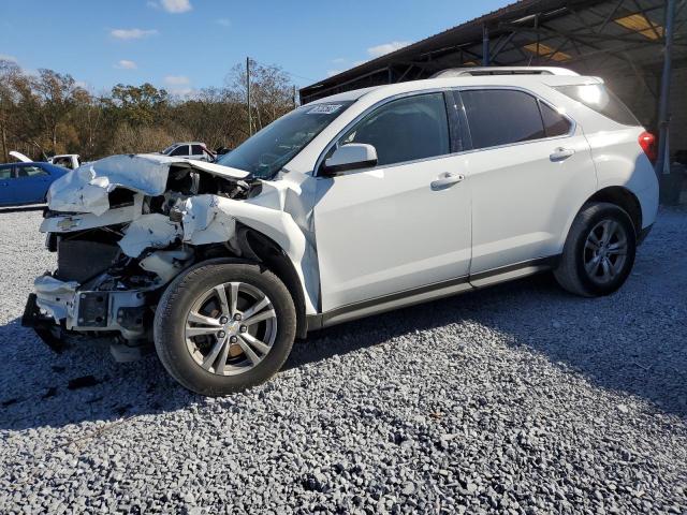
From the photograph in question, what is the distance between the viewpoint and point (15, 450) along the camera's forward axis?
8.13 feet

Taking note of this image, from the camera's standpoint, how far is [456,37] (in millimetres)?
13352

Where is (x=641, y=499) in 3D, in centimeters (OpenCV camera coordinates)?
(117, 95, 196)

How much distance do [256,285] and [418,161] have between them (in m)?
1.37

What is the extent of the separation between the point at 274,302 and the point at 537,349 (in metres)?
1.81

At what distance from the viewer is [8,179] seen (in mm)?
14352

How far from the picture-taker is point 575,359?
10.5ft

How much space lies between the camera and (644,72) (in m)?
17.2

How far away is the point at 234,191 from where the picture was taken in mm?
3037

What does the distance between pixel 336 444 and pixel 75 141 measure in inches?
1721

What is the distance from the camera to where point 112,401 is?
2936mm

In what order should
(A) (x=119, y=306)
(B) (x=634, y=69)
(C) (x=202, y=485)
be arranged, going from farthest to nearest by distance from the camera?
(B) (x=634, y=69), (A) (x=119, y=306), (C) (x=202, y=485)

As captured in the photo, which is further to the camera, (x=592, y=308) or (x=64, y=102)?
(x=64, y=102)

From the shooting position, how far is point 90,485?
86.3 inches

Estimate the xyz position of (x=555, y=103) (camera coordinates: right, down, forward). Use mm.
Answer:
(1688, -1227, 3982)

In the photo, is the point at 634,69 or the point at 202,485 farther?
the point at 634,69

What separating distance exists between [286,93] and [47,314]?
131 ft

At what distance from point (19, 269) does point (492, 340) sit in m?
6.01

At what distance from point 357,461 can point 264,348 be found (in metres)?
0.94

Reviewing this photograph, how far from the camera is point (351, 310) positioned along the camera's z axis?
10.5ft

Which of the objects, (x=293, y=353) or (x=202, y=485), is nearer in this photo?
(x=202, y=485)

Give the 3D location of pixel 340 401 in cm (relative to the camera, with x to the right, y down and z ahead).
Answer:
(-2, 81, 281)

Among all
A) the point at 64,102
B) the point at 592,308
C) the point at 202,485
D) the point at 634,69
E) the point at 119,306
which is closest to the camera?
the point at 202,485
